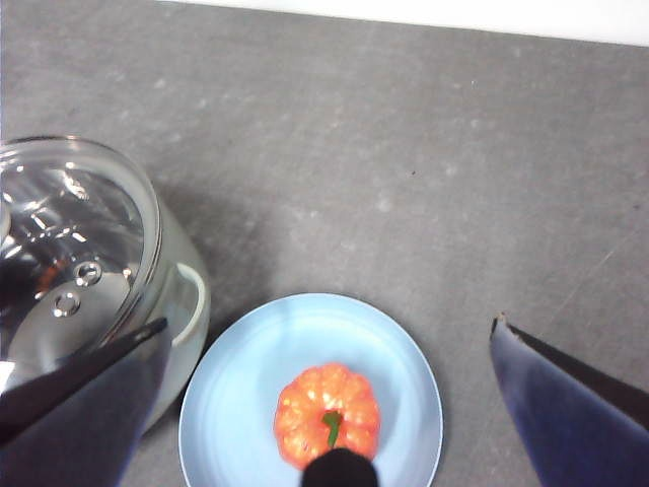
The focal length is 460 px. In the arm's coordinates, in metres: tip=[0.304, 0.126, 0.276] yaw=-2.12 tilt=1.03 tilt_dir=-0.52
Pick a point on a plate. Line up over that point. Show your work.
Plate: at (228, 407)
Where the gripper would land: below the picture
Gap right in the picture ≈ -0.093 m
Gap up in the picture ≈ 0.060 m
Picture right, in the arm's axes = (cos(yaw), sin(yaw)) = (cos(-2.12), sin(-2.12)) = (-0.522, -0.853)
Picture up, in the arm's axes = (-sin(yaw), cos(yaw)) = (0.853, -0.522)
Move = gap right · picture right + gap up · picture up = -0.093 · (-0.522, -0.853) + 0.060 · (0.853, -0.522) = (0.100, 0.048) m
Goal = tip + move = (0.304, 0.126) + (0.100, 0.048) = (0.404, 0.174) m
Length of the move = √(0.100² + 0.048²) = 0.111 m
Lined up before moving (within 0.02 m)? 0.111 ≥ 0.02, so no
